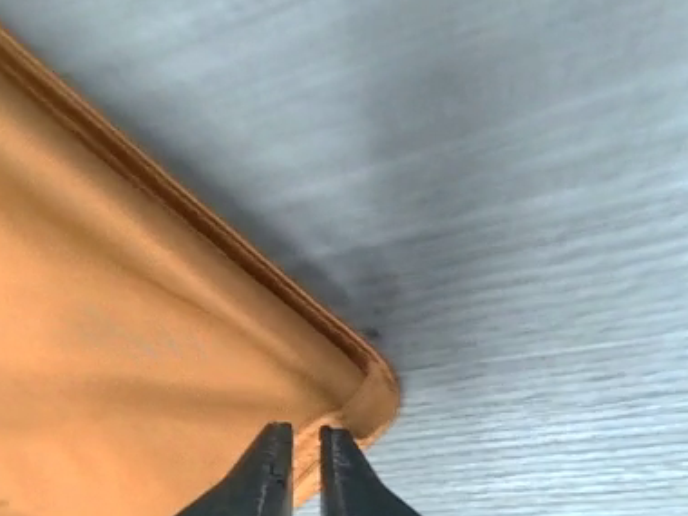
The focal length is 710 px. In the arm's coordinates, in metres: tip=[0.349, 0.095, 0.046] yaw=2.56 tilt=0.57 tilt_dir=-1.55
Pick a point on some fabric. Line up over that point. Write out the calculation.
Fabric: pixel (0, 335)
Going straight down, the gripper lands at: (341, 394)
Offset right in the picture ≈ -0.101 m
Offset up in the picture ≈ 0.002 m
Picture right, in the arm's axes = (cos(yaw), sin(yaw)) = (cos(2.56), sin(2.56)) = (-0.836, 0.549)
Picture up, in the arm's axes = (-sin(yaw), cos(yaw)) = (-0.549, -0.836)
Move = offset right * picture right + offset up * picture up = -0.101 * (-0.836, 0.549) + 0.002 * (-0.549, -0.836) = (0.083, -0.057) m
New position = tip + move = (0.349, 0.095) + (0.083, -0.057) = (0.432, 0.038) m
Length of the move = sqrt(0.083^2 + (-0.057)^2) = 0.101 m
Lined up to begin with (within 0.02 m)? 0.101 >= 0.02, so no
